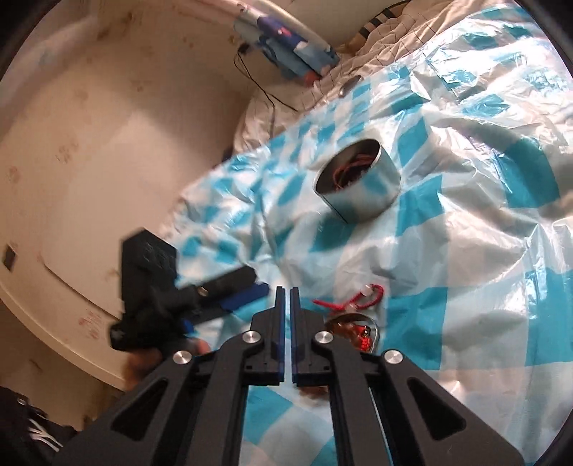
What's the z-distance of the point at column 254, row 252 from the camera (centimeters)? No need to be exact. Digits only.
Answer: 42
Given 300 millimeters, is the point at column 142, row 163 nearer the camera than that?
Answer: nope
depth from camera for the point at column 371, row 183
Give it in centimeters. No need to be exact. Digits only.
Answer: 21
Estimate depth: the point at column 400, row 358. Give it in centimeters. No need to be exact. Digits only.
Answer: 6
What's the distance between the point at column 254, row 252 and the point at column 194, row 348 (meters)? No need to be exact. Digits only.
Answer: 0.26
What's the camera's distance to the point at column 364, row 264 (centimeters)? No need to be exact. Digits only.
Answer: 19
